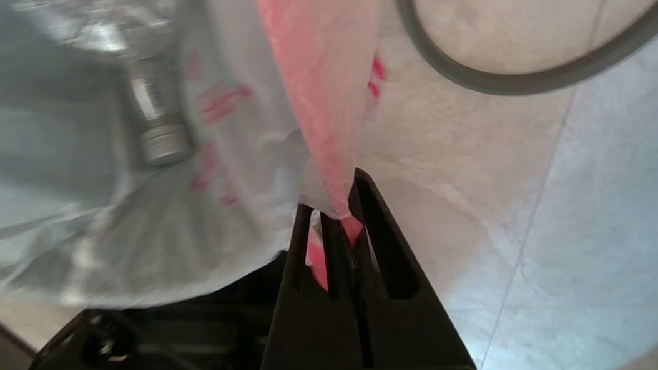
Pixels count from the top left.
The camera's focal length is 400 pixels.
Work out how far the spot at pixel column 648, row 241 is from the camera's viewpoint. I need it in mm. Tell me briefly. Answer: Depth: 580 mm.
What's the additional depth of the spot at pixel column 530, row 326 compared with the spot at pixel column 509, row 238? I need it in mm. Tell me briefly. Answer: The spot at pixel column 530, row 326 is farther by 155 mm.
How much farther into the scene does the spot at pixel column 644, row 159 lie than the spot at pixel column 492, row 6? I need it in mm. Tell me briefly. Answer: I'd say 113 mm.
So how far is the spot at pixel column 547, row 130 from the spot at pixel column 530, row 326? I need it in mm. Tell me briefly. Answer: Roughly 434 mm.
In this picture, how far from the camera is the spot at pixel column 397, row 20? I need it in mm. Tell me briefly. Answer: I'd say 381 mm.
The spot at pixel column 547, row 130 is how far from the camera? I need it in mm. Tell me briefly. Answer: Around 461 mm.
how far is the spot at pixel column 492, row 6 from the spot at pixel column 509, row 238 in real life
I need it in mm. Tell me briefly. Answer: Straight line: 332 mm.
